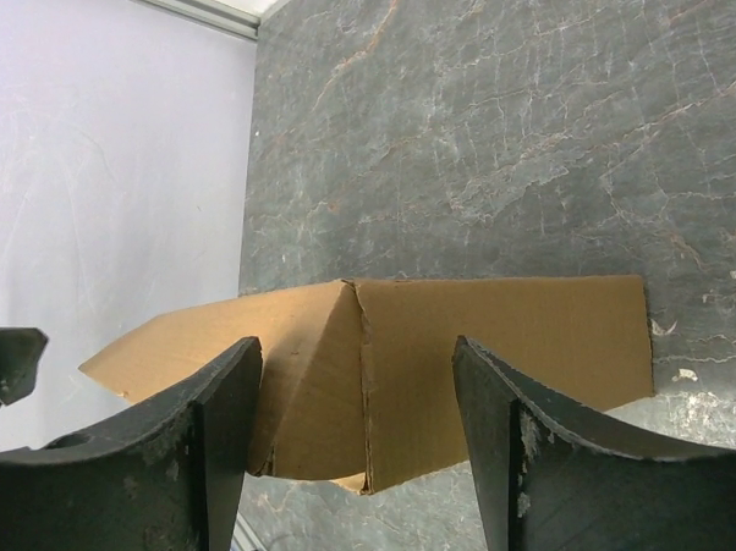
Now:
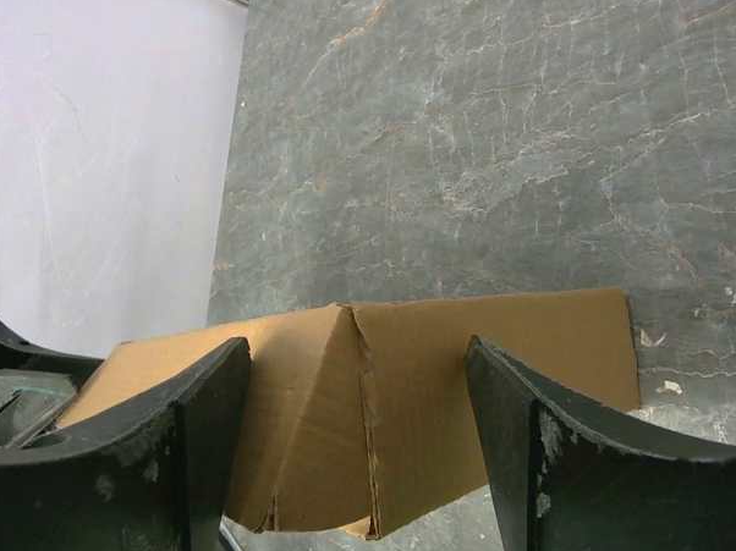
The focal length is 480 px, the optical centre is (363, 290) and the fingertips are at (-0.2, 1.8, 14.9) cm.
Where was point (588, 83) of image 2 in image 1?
[581, 85]
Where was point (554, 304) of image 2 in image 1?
[563, 288]
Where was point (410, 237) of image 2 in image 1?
[422, 247]
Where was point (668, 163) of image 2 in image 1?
[664, 154]
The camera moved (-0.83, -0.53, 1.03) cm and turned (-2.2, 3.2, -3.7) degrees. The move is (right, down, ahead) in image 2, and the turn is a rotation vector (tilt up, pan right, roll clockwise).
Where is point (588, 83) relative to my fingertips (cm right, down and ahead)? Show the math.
Match in image 1: (581, 85)
Lens distortion: small
Corrected for the turn = (581, 85) rotated by (2.2, -3.2, 3.7) degrees = (566, 82)
Shift in x = 566 - 588 = -22 px
Pixels from centre = 566 - 363 = 203 px
Depth = (focal length · move right - pixels from centre · move ahead) / shift = (480 · (-0.83) - 203 · 1.03) / (-22) = (-398.4 - 209.09) / (-22) = -607.49 / (-22) = 27.6 cm
Right of the camera ≈ 13.1 cm
Down from the camera ≈ -12.1 cm
From the fingertips = (right, down, depth) - fingertips = (13.1, -12.1, 27.6) - (-0.2, 1.8, 14.9) = (13.3, -13.9, 12.7) cm
Between the fingers? no
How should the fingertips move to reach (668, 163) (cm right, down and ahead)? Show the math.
Match in image 1: (664, 154)
Lens distortion: small
Corrected for the turn = (664, 154) rotated by (2.2, -3.2, 3.7) degrees = (639, 157)
Shift in x = 639 - 668 = -29 px
Pixels from centre = 639 - 363 = 276 px
Depth = (focal length · move right - pixels from centre · move ahead) / shift = (480 · (-0.83) - 276 · 1.03) / (-29) = (-398.4 - 284.28) / (-29) = -682.68 / (-29) = 23.5 cm
Right of the camera ≈ 15.1 cm
Down from the camera ≈ -6.3 cm
From the fingertips = (right, down, depth) - fingertips = (15.1, -6.3, 23.5) - (-0.2, 1.8, 14.9) = (15.3, -8.1, 8.6) cm
Between the fingers? no
